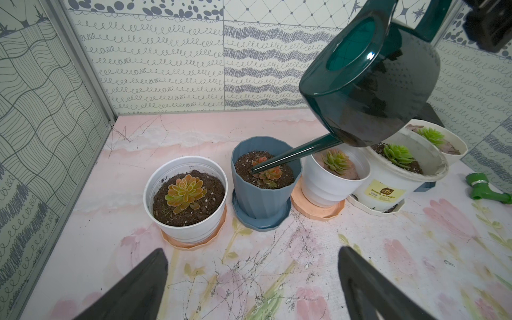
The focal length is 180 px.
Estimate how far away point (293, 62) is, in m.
0.648
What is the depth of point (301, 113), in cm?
72.0
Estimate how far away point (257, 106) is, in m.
0.732
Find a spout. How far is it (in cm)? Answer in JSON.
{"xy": [308, 150], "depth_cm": 30.9}
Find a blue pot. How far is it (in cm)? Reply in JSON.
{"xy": [262, 202], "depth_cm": 32.1}
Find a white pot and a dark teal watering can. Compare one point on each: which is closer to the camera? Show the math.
White pot: pixel (192, 234), depth ~ 27.1 cm
Dark teal watering can: pixel (368, 81), depth ~ 20.3 cm
Comparison: 20.3 < 27.1
Answer: dark teal watering can
